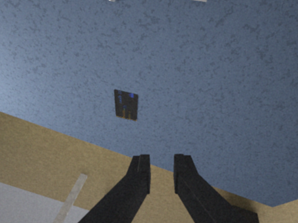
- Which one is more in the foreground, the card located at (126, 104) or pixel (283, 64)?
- Pixel (283, 64)
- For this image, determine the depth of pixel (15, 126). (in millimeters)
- About 1956 mm
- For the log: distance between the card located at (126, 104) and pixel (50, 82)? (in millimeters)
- About 181 mm
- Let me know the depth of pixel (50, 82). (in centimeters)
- About 39.3 cm
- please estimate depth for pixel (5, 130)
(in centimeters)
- About 208.1 cm
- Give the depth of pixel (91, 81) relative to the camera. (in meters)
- About 0.361 m
